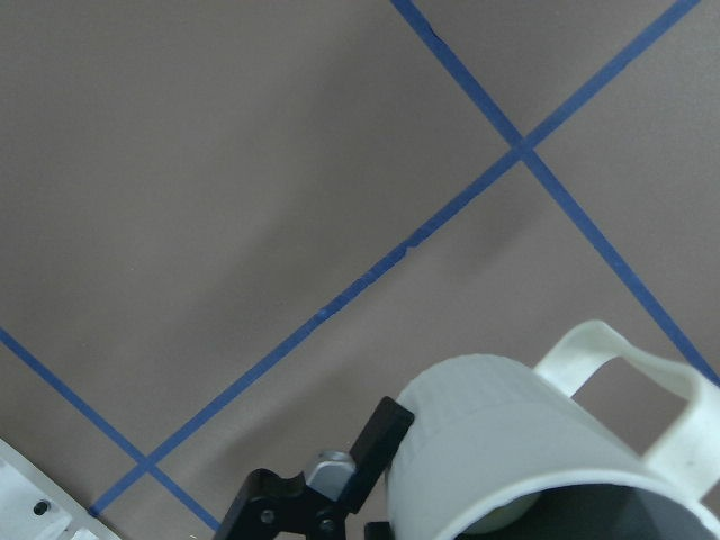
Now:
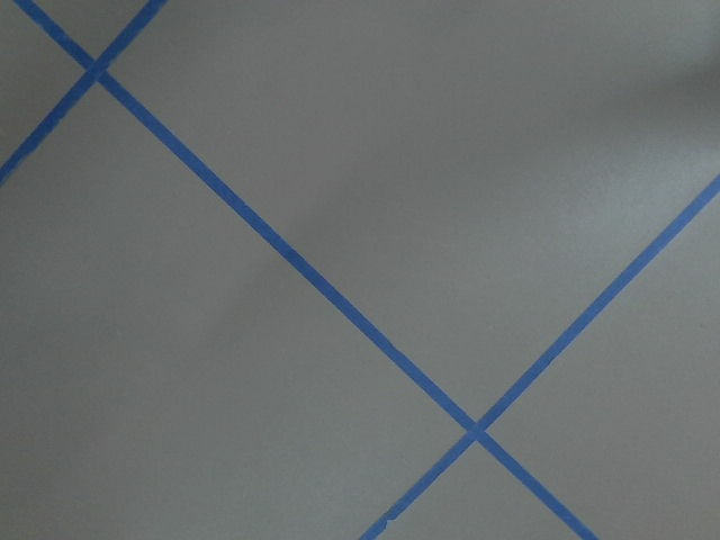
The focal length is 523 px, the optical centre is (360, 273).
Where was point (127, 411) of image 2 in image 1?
[123, 91]
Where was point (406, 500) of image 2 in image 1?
[432, 224]
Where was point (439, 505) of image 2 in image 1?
[468, 234]
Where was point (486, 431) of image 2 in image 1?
[533, 149]
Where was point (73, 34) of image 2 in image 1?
out of view
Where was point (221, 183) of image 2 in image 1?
out of view
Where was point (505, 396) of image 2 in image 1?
[564, 105]
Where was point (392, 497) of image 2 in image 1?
[415, 220]
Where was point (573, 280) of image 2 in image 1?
out of view
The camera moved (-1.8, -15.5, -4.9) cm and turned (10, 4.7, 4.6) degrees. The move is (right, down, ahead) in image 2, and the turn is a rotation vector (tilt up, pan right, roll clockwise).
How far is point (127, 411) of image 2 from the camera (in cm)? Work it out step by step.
In image 1: (123, 91)
Lens distortion: small
With the camera's turn undone = (123, 91) rotated by (-10, -4.7, -4.6) degrees = (70, 204)
Parallax in y = 204 - 411 = -207 px
Pixels from centre = 204 - 273 = -69 px
Depth = (focal length * move down - pixels from centre * move ahead) / parallax = (523 * (-15.5) - (-69) * (-4.9)) / (-207) = (-8106.5 - 338.1) / (-207) = -8444.6 / (-207) = 40.8 cm
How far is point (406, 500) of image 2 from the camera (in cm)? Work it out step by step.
In image 1: (432, 224)
Lens distortion: small
With the camera's turn undone = (432, 224) rotated by (-10, -4.7, -4.6) degrees = (388, 312)
Parallax in y = 312 - 500 = -188 px
Pixels from centre = 312 - 273 = 39 px
Depth = (focal length * move down - pixels from centre * move ahead) / parallax = (523 * (-15.5) - 39 * (-4.9)) / (-188) = (-8106.5 - (-191.1)) / (-188) = -7915.4 / (-188) = 42.1 cm
